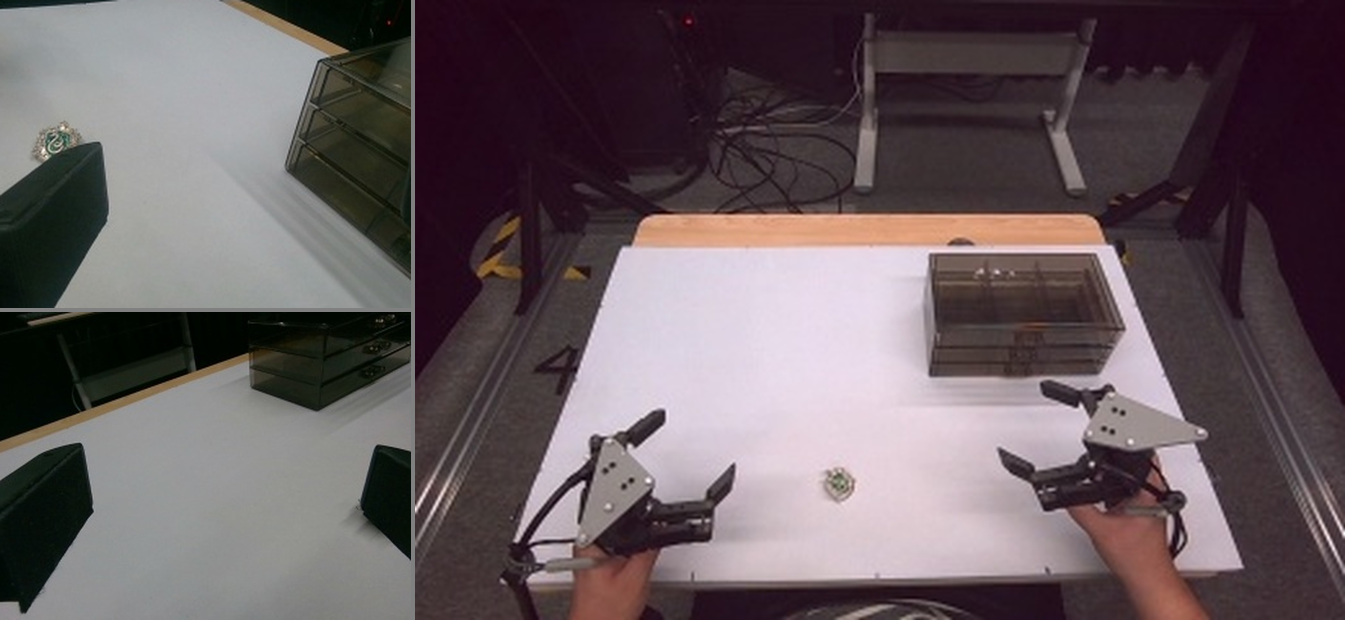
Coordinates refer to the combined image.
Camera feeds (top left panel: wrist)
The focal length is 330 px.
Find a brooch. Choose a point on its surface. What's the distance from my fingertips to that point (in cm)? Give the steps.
Where the fingertips would meet: at (243, 153), depth ≈ 11.2 cm
Brooch: at (55, 139), depth ≈ 26.8 cm
Forward = object depth - fingertip depth = 26.8 - 11.2 = 15.6 cm
Right of the fingertips ≈ -14.1 cm
Down from the fingertips ≈ -0.2 cm
Total distance = sqrt(forward^2 + right^2 + down^2) = sqrt(15.6^2 + (-14.1)^2 + (-0.2)^2) = 21.0 cm
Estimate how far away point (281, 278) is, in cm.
20.6
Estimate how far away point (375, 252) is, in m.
0.228
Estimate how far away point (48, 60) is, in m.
0.397
